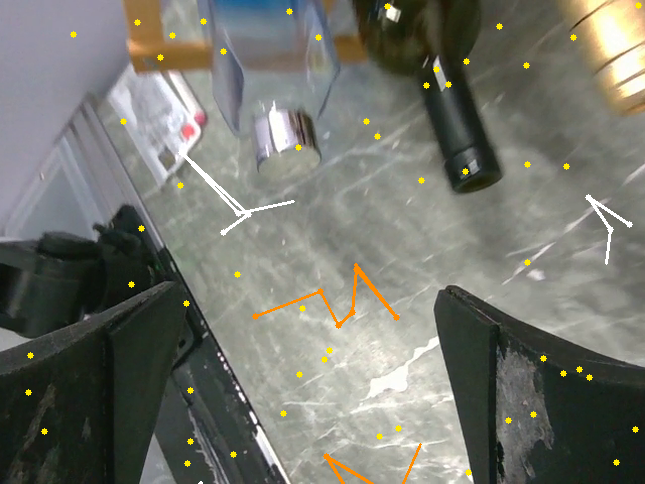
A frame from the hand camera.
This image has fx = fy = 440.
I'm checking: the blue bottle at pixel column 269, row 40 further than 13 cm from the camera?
Yes
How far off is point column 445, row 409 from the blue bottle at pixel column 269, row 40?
26.2 cm
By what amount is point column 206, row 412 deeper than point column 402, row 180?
6.9 cm
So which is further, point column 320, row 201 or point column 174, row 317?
Point column 320, row 201
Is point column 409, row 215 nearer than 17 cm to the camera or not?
No
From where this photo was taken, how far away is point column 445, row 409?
30.6 cm
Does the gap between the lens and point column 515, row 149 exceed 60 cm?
No
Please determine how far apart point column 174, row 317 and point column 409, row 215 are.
23.2 cm
